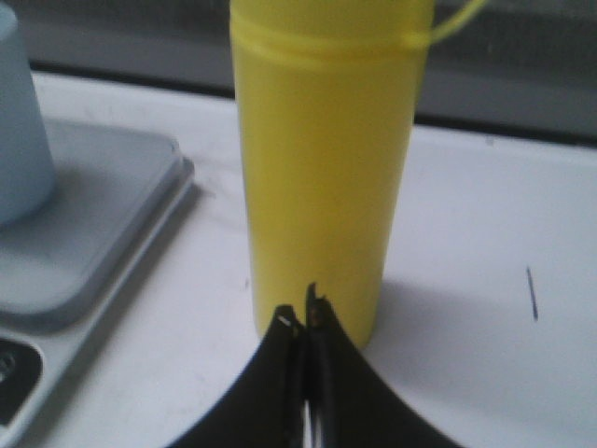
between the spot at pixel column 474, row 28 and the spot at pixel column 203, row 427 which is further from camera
I'd go with the spot at pixel column 474, row 28.
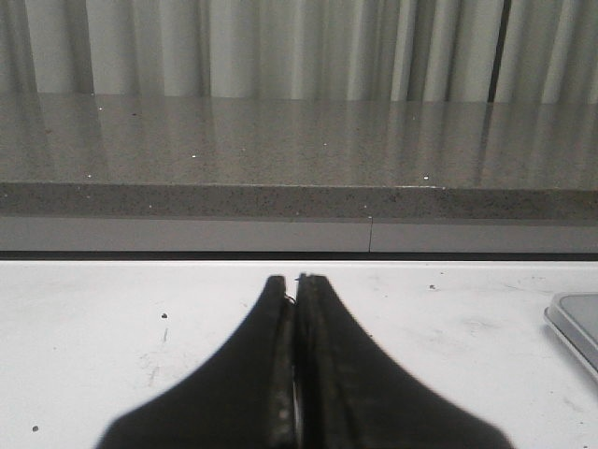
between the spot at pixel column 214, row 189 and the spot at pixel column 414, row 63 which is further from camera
I'd go with the spot at pixel column 414, row 63.
